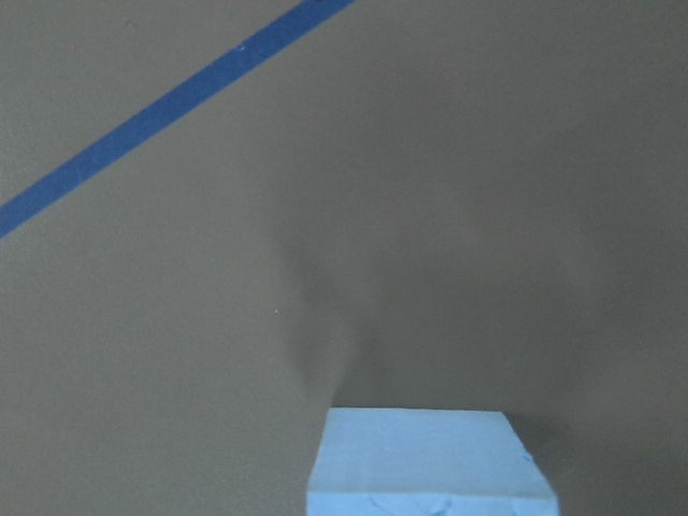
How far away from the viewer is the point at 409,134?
0.582ft

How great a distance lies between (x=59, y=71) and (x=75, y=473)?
0.16 m

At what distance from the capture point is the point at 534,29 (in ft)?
0.56

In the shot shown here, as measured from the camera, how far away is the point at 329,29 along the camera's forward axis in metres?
0.18

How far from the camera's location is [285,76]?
17.9cm

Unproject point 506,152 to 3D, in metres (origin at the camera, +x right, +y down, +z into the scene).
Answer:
(0.057, -0.038, 0.175)

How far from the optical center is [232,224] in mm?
185

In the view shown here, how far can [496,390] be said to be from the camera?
0.18 m

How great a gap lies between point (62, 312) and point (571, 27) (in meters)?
0.21

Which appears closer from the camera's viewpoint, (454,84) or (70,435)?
(454,84)

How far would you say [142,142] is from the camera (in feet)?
0.61

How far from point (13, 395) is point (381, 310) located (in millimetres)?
150

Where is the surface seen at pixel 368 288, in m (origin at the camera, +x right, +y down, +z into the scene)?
(0.009, 0.010, 0.183)

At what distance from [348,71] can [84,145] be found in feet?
0.34

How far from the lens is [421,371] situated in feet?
0.60

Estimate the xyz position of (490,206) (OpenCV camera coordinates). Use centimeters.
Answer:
(5.2, -1.9, 17.7)

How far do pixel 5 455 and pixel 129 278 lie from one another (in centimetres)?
9.1

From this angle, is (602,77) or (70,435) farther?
(70,435)

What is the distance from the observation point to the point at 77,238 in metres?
0.19
